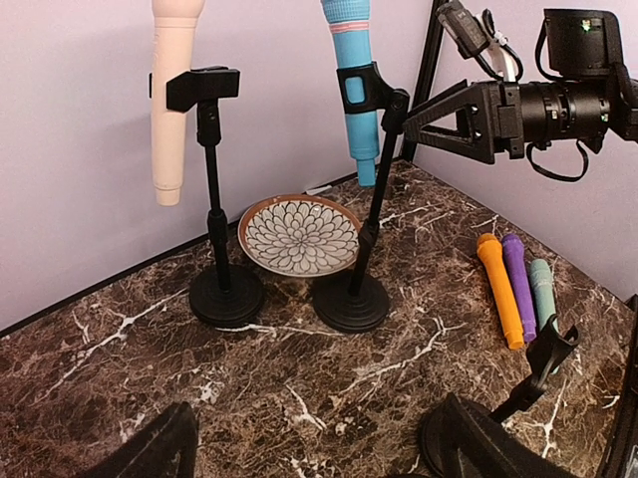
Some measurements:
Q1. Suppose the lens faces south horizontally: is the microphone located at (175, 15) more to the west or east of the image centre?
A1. east

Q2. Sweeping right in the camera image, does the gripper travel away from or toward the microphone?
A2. away from

